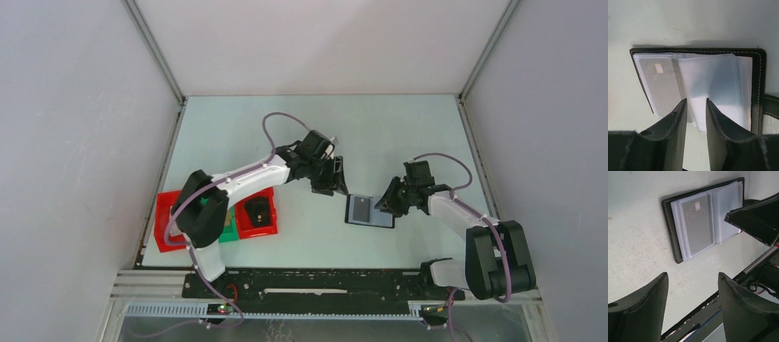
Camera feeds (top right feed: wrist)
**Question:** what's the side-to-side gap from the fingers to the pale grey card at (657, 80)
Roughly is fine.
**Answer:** 2 in to the left

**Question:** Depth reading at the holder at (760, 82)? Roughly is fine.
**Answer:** 5 in

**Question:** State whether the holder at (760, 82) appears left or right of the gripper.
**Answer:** right

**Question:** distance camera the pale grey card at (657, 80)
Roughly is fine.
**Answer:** 7 in

